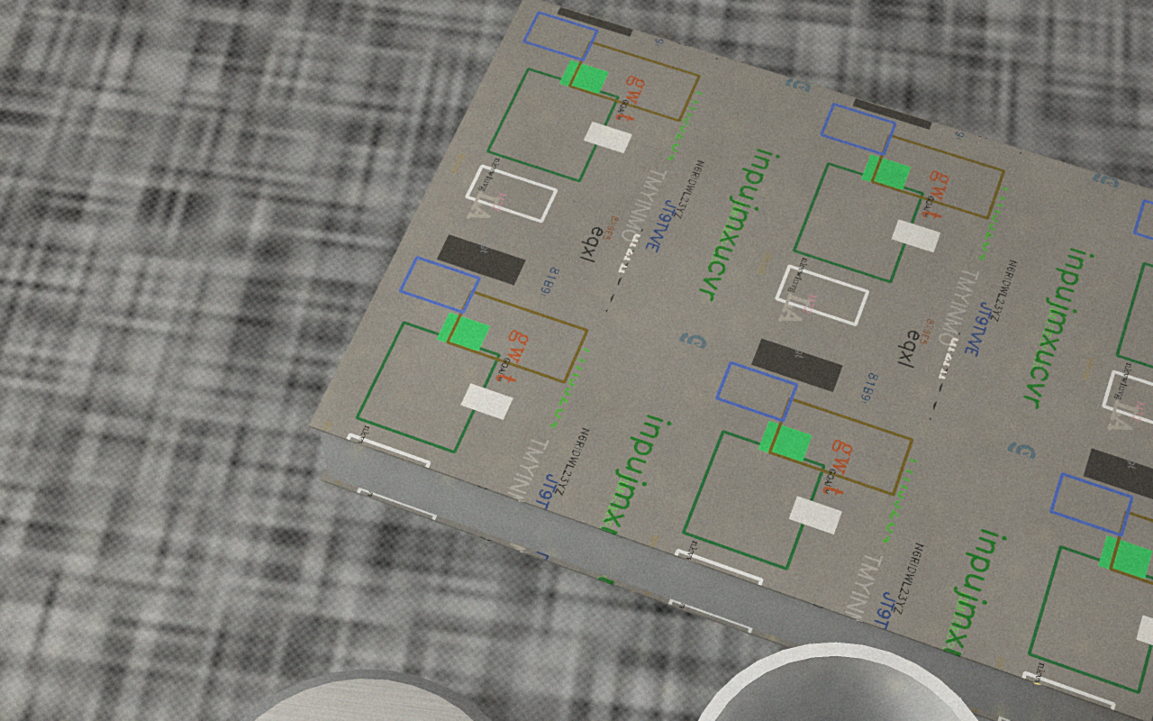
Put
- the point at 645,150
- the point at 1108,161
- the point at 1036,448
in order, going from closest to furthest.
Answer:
the point at 1036,448, the point at 645,150, the point at 1108,161

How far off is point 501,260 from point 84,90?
6.20 inches

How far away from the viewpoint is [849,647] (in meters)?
0.434

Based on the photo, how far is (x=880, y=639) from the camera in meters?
0.530

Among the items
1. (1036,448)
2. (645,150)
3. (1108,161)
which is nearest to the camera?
(1036,448)

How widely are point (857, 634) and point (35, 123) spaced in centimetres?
29.4

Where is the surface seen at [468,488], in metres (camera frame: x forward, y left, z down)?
(0.547, 0.028, 0.034)

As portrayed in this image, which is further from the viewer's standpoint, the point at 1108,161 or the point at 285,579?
the point at 1108,161

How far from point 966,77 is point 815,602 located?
0.661 feet

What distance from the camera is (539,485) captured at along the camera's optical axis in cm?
53.9

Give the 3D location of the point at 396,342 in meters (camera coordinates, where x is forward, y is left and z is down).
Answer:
(0.559, 0.048, -0.005)

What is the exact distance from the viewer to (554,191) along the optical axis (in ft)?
1.913

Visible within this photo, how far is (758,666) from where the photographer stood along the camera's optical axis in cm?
43.2

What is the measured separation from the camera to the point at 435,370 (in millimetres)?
555

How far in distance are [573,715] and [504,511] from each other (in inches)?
2.21

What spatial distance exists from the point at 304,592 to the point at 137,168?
5.89 inches

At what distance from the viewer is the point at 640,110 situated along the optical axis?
59.7 centimetres

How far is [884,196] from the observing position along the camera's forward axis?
58.3 cm

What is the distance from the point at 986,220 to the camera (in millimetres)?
580

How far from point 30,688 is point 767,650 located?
0.638 ft

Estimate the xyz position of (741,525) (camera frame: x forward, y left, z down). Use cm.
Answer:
(53.4, -4.2, 4.2)
